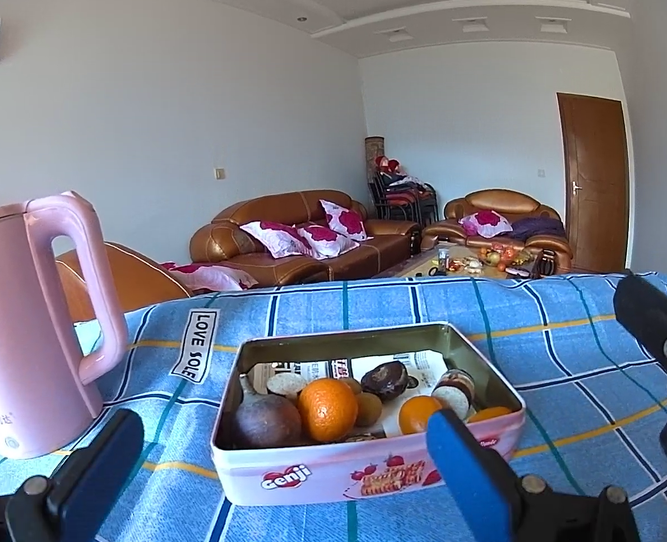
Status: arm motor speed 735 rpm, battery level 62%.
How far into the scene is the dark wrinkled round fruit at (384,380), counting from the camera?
Approx. 267 millimeters.

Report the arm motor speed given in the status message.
735 rpm

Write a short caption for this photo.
Assorted fruit rests in an open tin in front of a bright living room.

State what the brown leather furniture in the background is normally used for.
Sitting and relaxing

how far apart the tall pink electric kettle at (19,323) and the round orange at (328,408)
Approx. 251 millimeters.

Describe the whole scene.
An open tin holding assorted fruit sits on a blue plaid cloth, with a pink appliance with a large handle to its left and dark gripper parts at the edges of the view. Behind it is a living room with brown leather sofas, pink and white cushions, a low table with items on it and a brown door.

